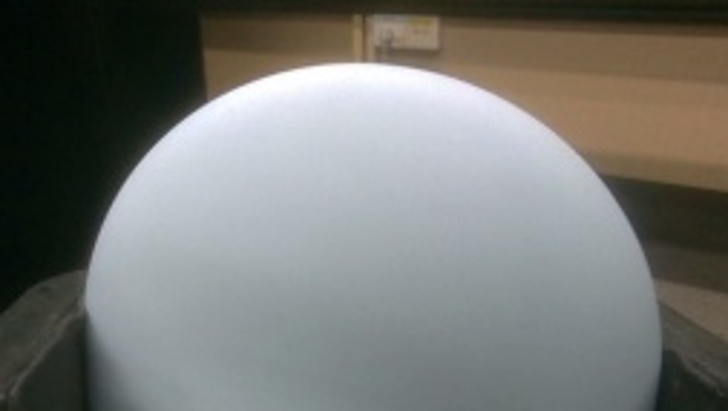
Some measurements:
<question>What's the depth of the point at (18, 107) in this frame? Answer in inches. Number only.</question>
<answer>49.7</answer>
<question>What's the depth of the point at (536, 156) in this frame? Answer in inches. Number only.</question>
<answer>3.2</answer>
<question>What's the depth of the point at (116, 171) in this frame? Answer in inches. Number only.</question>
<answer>57.6</answer>
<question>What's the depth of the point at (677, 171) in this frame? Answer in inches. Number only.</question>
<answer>63.6</answer>
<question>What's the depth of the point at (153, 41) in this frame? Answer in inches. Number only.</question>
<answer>53.1</answer>
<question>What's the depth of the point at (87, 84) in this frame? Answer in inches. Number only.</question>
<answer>53.7</answer>
